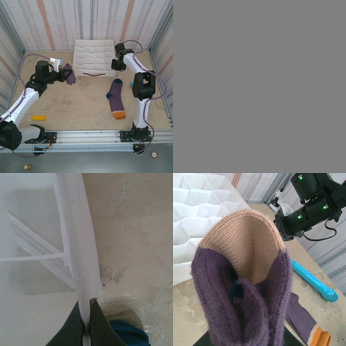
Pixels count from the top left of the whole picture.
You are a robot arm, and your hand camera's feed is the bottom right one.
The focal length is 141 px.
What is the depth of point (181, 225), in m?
0.333
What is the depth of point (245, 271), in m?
0.088
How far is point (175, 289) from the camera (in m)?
0.320
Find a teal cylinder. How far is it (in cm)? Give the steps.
Pixel: (313, 280)
Edge pixels: (291, 259), (336, 301)
Size in pixels = sqrt((336 - 291)**2 + (301 - 259)**2) = 62 px
Physical size ~ 23.0 cm
Depth = focal length * physical size / size in pixels = 141 * 23.0 / 62 = 52.3 cm
